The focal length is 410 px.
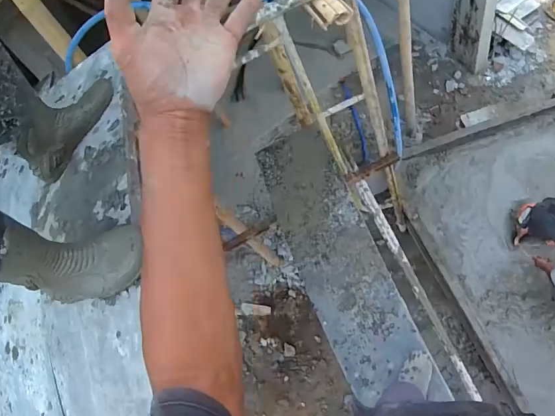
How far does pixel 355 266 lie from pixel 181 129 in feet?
4.057

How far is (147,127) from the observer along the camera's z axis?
315 mm

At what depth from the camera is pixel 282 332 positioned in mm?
2424

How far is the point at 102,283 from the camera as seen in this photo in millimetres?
672

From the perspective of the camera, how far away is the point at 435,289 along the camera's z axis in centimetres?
211.2

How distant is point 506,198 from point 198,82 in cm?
220.9

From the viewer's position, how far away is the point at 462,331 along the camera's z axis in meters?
2.009

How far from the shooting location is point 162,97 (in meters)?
0.304

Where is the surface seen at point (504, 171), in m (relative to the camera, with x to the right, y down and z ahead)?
(1.337, -0.226, 2.152)

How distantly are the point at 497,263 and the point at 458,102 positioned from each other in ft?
4.162

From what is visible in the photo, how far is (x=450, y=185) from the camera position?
86.16 inches

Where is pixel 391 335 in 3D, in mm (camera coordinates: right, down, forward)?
(379, 447, 1329)

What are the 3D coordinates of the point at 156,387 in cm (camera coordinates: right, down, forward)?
(-11.3, 14.7, 31.8)

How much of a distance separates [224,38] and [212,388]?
11.44 inches

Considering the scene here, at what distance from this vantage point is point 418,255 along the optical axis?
222.0 centimetres

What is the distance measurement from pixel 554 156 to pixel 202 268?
2.389 metres

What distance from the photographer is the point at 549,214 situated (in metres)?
1.210
